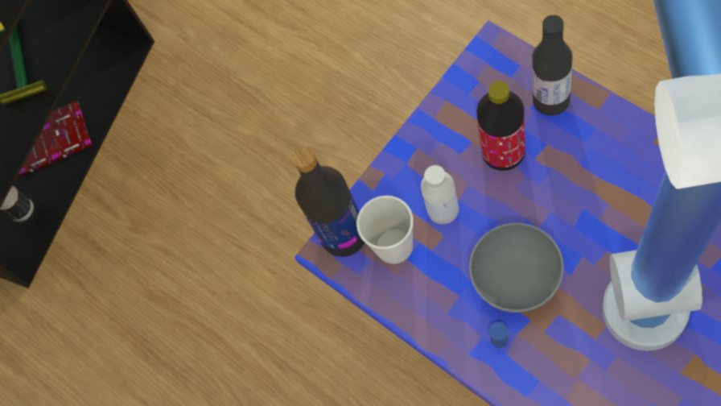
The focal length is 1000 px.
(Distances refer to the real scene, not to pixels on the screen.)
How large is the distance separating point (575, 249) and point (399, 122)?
43.06 inches

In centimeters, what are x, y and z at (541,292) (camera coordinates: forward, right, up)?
(150.8, 27.3, -13.5)

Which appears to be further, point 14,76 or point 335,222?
point 14,76

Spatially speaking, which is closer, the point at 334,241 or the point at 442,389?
the point at 334,241

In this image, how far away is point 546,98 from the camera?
62.03 inches

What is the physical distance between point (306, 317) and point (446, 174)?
1.003 m

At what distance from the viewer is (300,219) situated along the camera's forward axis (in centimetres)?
251.4

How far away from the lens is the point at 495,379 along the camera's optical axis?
1.484 meters

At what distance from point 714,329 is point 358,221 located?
1.781ft

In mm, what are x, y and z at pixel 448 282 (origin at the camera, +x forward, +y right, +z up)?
(1551, 136, -123)

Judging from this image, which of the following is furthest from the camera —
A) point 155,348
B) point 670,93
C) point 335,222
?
point 155,348

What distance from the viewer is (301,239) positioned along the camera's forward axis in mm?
2493

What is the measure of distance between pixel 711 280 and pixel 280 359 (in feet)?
3.856

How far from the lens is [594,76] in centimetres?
252.9

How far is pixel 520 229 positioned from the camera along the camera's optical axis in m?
1.524

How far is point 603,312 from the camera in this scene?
148.5cm

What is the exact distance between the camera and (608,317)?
4.778 feet

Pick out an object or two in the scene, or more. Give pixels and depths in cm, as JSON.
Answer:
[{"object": "cylinder", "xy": [499, 334], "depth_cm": 146.0}, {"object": "bottle", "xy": [327, 205], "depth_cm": 141.4}, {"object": "bowl", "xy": [516, 267], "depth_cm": 153.8}]
